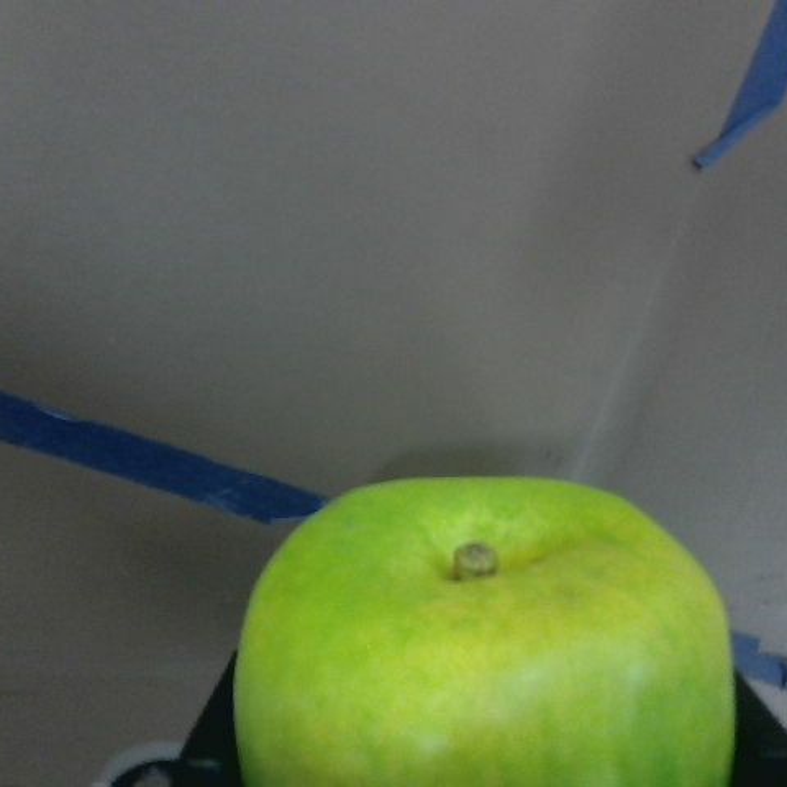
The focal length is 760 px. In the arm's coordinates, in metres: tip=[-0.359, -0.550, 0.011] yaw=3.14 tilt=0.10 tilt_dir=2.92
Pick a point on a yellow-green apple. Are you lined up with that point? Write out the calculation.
Yellow-green apple: at (451, 632)
Going straight down, the gripper lands at: (459, 637)
Offset right in the image ~ -0.010 m
Offset up in the image ~ 0.030 m
Image right, in the arm's axes = (cos(yaw), sin(yaw)) = (cos(3.14), sin(3.14)) = (-1.000, 0.002)
Image up, in the arm's axes = (-sin(yaw), cos(yaw)) = (-0.002, -1.000)
Move = offset right * image right + offset up * image up = -0.010 * (-1.000, 0.002) + 0.030 * (-0.002, -1.000) = (0.010, -0.030) m
New position = tip + move = (-0.359, -0.550) + (0.010, -0.030) = (-0.349, -0.580) m
Length of the move = sqrt(0.010**2 + (-0.030)**2) = 0.032 m
Lined up (within 0.02 m)? 0.032 >= 0.02, so no
